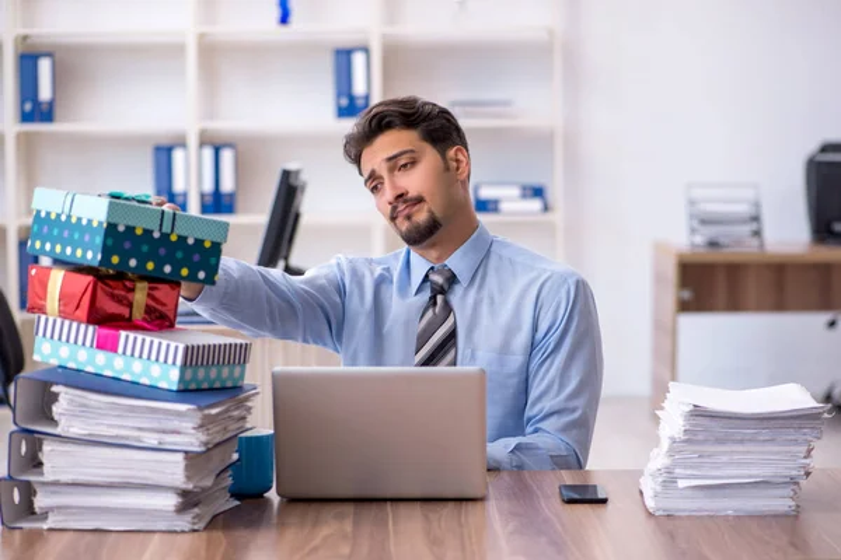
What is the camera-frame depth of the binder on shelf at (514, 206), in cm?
563.3
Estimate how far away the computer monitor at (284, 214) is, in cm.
358.2
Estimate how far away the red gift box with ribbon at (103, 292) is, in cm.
167.4
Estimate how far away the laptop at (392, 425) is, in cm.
177.2
